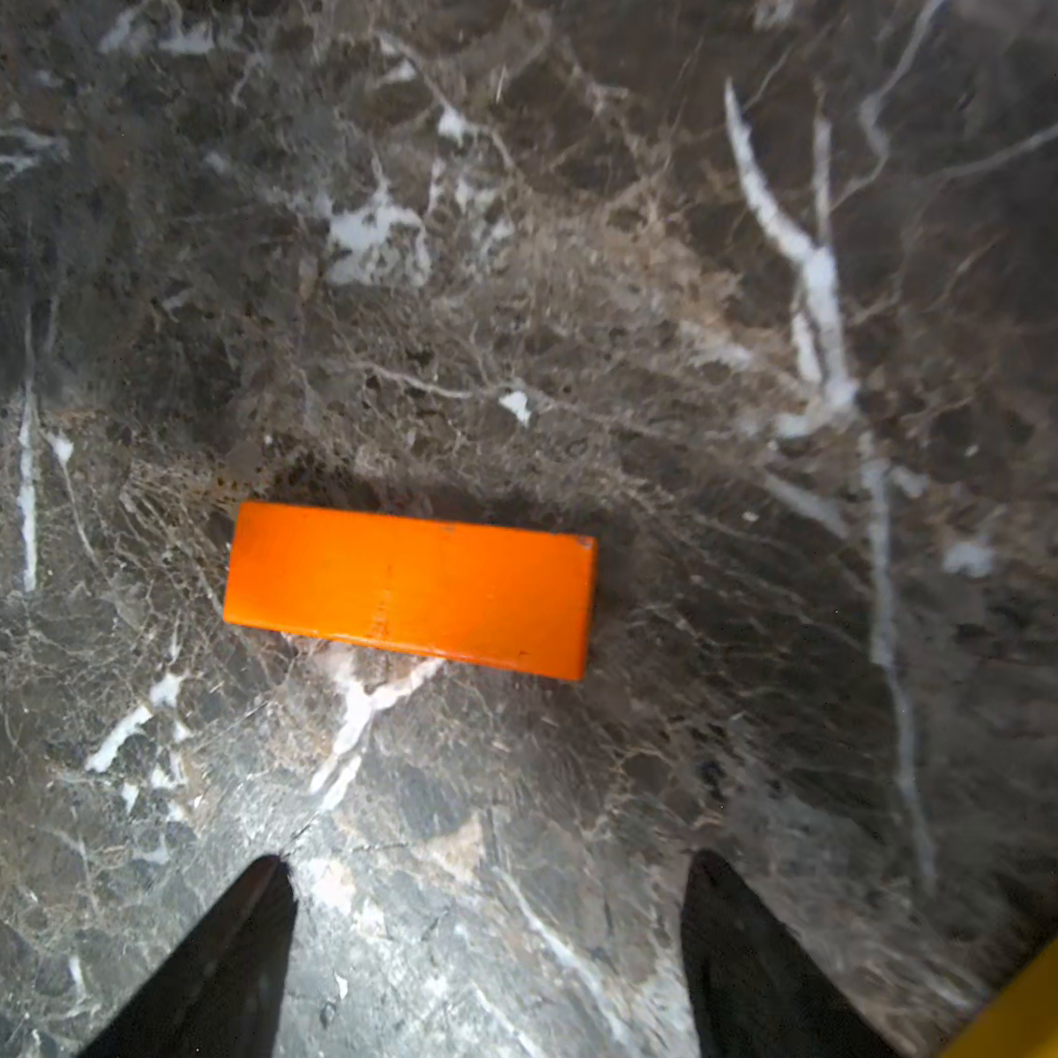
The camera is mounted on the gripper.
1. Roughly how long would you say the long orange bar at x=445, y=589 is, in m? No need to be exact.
0.09 m
